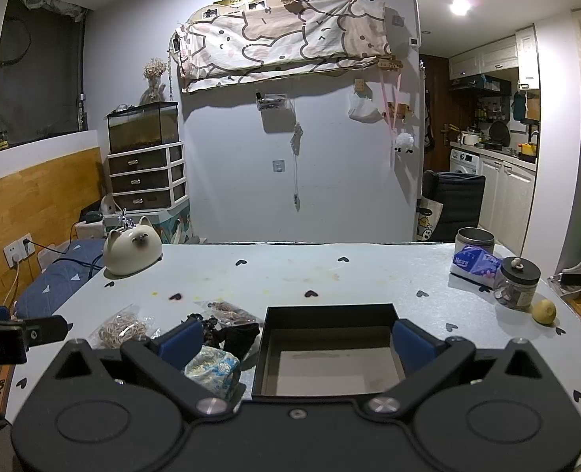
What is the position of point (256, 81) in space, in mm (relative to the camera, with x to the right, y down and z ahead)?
(-155, -686, 1172)

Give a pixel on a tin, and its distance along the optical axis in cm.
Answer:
(474, 243), 64.5 cm

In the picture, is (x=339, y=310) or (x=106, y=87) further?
(x=106, y=87)

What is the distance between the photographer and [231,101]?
1.253 m

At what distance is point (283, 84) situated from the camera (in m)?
1.201

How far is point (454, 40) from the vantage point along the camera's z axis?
2.030m

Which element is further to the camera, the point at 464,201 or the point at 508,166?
the point at 508,166

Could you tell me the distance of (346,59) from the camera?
43.38 inches

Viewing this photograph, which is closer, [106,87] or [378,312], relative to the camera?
[378,312]

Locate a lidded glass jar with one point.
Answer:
(517, 283)

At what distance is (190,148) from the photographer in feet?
4.443

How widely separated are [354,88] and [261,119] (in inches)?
17.39

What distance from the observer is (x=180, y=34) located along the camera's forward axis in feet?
3.611

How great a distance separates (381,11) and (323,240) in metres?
1.154

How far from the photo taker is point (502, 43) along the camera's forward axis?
1.586m

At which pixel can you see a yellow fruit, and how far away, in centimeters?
(544,311), 40.1 centimeters

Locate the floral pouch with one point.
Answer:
(213,370)

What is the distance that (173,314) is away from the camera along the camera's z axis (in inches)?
21.38

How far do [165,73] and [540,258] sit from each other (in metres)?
2.509

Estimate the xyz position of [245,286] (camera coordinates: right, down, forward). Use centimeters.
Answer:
(-10.0, 11.1, 63.5)

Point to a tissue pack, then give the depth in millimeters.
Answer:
(472, 263), 575 millimeters

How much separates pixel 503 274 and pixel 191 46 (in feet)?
4.829
